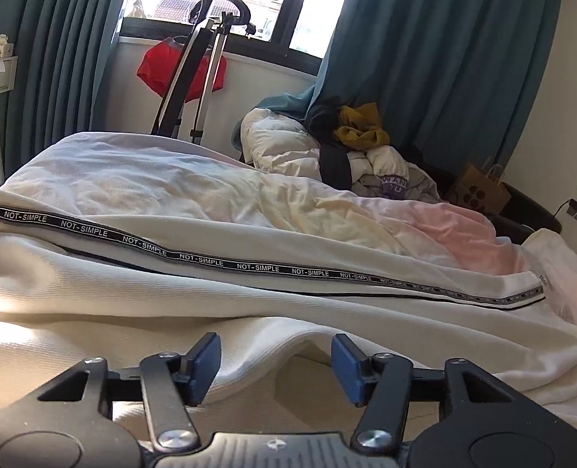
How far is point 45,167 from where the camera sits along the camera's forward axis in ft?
1.198

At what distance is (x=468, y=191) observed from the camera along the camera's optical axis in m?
1.637

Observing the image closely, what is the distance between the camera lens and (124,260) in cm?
24.9

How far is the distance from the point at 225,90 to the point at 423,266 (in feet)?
4.333

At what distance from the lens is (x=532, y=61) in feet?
4.883

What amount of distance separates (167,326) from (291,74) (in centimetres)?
152.2

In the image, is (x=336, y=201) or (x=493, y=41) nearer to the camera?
(x=336, y=201)

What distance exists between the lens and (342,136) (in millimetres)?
1236

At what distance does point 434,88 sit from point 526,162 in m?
0.777

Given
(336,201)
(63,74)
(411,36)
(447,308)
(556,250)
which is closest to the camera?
(447,308)

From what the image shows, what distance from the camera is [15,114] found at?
45.74 inches

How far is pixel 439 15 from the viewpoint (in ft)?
4.407

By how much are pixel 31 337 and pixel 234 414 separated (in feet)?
0.418

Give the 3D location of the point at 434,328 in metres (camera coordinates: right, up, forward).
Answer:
(0.143, -0.089, 0.296)

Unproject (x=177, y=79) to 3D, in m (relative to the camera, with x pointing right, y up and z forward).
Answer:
(-0.273, 0.396, 0.754)

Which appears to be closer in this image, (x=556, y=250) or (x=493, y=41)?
(x=556, y=250)

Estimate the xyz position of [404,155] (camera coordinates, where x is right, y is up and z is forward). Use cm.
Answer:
(52.0, 36.0, 142.8)

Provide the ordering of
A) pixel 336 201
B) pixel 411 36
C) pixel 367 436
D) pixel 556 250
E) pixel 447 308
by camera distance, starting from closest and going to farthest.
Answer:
pixel 367 436 → pixel 447 308 → pixel 336 201 → pixel 556 250 → pixel 411 36

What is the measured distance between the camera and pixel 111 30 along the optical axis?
3.715 feet

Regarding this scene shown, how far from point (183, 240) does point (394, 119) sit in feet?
5.193

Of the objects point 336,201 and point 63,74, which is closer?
point 336,201

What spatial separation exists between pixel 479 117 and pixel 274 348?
2021mm

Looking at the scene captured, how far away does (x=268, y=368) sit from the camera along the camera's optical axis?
0.172m
